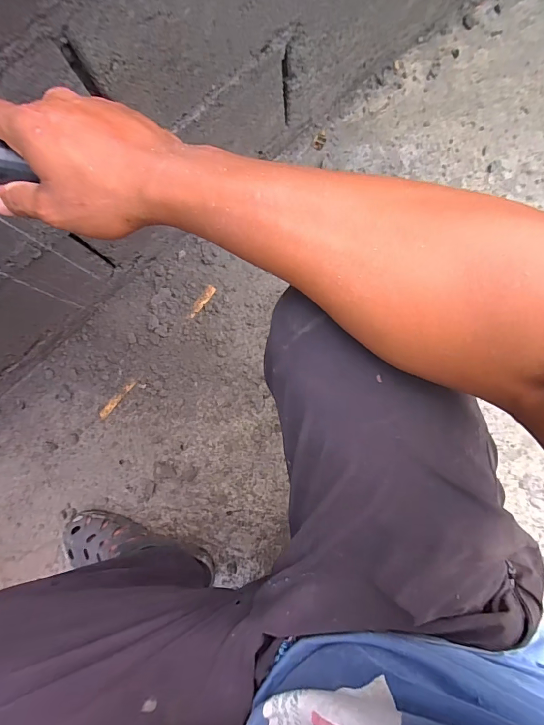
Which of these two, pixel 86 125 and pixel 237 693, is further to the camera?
pixel 237 693

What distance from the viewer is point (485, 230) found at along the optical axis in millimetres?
168

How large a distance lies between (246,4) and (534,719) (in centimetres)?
71.0

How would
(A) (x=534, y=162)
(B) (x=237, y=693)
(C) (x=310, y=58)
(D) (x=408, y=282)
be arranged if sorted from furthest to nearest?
(A) (x=534, y=162), (C) (x=310, y=58), (B) (x=237, y=693), (D) (x=408, y=282)

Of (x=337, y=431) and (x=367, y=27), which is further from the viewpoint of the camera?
(x=367, y=27)

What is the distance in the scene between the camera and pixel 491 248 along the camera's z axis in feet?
0.540

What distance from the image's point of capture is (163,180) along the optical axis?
22.2 centimetres

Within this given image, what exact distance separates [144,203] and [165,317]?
1.798 ft

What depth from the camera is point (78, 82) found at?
404mm

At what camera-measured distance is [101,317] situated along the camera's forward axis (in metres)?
0.774

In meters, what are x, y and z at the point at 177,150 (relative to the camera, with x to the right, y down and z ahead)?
(-0.056, -0.126, 0.232)

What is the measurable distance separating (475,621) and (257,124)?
0.729m

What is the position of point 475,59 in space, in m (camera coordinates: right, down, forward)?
(0.412, -0.612, 0.789)

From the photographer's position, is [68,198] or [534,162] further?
[534,162]

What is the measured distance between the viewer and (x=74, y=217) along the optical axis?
0.802 feet

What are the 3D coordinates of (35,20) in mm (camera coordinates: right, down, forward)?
(-203, -294, 336)

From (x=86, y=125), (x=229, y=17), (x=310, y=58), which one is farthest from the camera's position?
(x=310, y=58)

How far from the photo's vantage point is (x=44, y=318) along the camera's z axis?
2.217 ft

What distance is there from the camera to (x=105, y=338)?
769 millimetres

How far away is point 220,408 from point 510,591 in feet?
1.782

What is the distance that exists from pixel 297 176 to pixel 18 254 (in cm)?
48.2

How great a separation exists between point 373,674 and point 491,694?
0.259ft

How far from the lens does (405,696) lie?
27.2 centimetres
